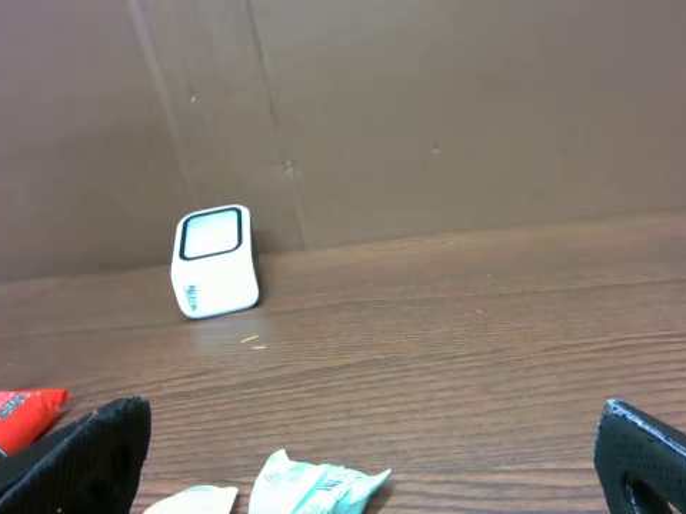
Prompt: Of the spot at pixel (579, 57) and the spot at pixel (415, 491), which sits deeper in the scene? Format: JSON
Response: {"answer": "spot at pixel (579, 57)"}

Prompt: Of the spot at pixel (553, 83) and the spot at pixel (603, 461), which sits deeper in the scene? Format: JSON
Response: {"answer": "spot at pixel (553, 83)"}

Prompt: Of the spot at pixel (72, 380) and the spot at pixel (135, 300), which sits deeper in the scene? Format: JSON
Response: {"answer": "spot at pixel (135, 300)"}

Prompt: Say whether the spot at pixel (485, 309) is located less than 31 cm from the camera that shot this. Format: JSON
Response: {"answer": false}

